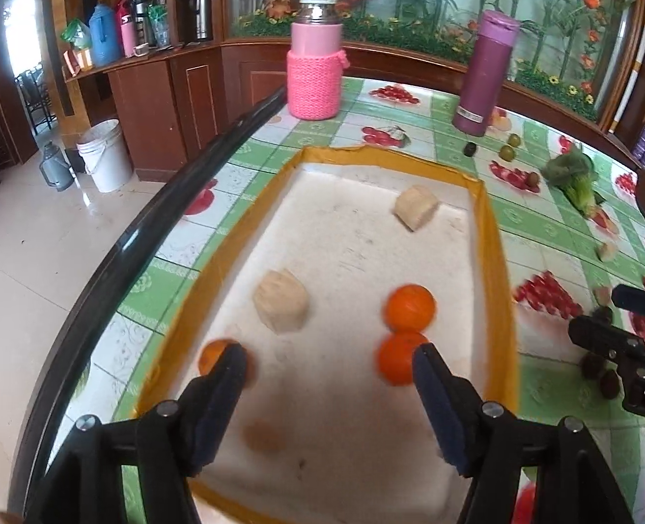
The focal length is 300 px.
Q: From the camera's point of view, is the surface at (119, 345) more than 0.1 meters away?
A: yes
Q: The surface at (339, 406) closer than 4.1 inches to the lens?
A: no
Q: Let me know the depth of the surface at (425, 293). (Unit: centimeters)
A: 18.8 centimeters
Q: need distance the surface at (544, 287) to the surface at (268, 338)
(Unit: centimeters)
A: 25.2 centimeters
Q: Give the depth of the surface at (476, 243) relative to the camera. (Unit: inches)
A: 9.4 inches
